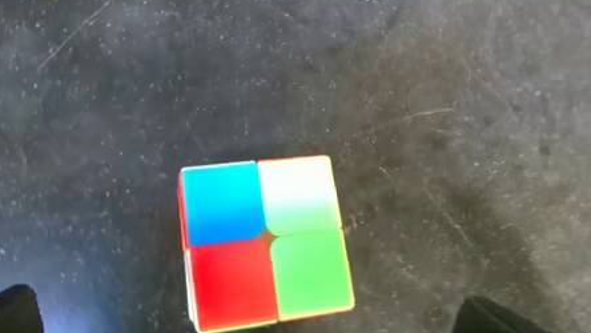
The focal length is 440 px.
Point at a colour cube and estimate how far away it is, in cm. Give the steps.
Pixel: (264, 239)
Edge pixels: (257, 161), (273, 323)
Span in the image = sqrt((273 - 257)^2 + (323 - 161)^2) = 163 px
True span: about 4.9 cm
Depth = focal length * true span / span in the image = 440 * 4.9 / 163 = 13.2 cm
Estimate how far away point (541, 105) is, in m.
0.22
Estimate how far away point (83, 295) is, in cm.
16.8
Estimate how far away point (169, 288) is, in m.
0.17
